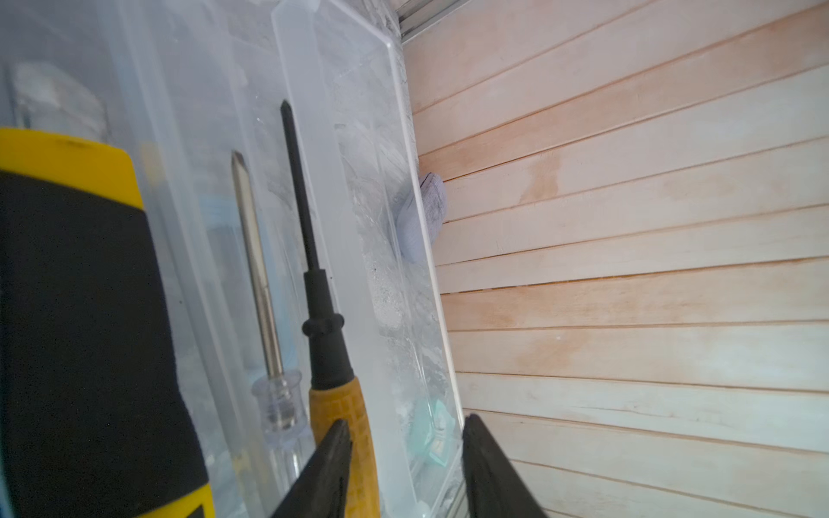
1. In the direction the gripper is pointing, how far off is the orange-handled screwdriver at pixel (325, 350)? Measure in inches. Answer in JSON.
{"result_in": 1.0}
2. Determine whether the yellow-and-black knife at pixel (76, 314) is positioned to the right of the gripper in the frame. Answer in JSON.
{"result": false}
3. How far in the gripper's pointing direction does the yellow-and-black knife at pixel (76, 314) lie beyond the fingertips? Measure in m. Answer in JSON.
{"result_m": 0.006}
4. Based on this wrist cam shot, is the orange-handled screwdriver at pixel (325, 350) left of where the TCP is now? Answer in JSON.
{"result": true}
